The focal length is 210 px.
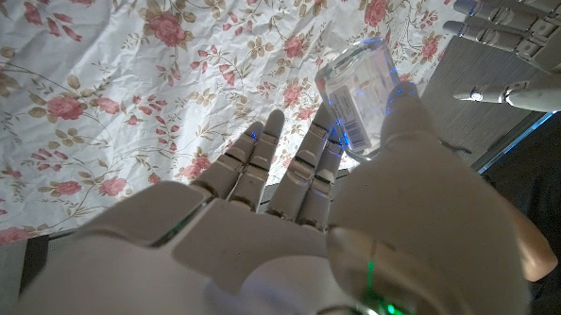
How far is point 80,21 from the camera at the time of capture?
14.35 inches

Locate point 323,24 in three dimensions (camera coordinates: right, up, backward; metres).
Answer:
(0.110, 0.309, -0.534)

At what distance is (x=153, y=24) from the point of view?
0.415 metres

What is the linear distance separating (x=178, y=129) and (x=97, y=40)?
22.0 cm

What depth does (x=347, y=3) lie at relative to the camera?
52.5 cm

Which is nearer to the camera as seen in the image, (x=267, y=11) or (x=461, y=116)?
(x=267, y=11)

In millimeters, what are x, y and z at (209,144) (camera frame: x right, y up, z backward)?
(-212, 34, -641)

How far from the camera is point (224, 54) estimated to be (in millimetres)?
497

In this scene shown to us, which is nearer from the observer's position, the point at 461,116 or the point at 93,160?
the point at 93,160

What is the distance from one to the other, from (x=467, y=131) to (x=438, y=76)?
519mm

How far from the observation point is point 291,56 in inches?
21.85

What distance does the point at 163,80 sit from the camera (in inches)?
18.83

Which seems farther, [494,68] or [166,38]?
[494,68]

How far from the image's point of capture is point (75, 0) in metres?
0.348

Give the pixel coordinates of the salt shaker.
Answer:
(362,92)

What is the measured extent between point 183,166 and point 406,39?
857 millimetres

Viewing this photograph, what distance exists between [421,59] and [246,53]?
0.695 meters

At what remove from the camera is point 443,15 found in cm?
71.2
